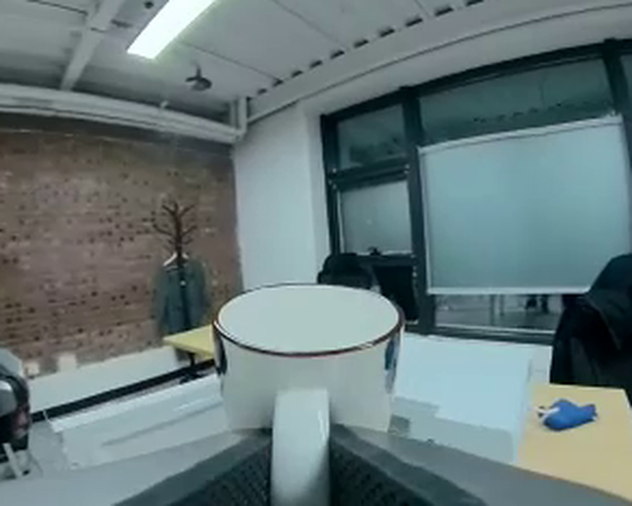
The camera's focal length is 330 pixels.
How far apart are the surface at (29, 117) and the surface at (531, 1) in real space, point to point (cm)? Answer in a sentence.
Taking depth into account, the surface at (29, 117) and the surface at (531, 1) are 393.8 centimeters apart.

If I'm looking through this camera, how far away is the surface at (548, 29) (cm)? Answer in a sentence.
From where the picture was taken, the surface at (548, 29) is about 178.6 centimeters away.

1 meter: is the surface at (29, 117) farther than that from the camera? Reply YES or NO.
YES

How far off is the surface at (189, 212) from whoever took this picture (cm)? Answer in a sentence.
The surface at (189, 212) has a depth from the camera of 334.2 centimeters.

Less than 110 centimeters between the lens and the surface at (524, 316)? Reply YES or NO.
NO

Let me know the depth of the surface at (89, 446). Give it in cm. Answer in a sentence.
The z-distance from the camera to the surface at (89, 446) is 35.8 centimeters.

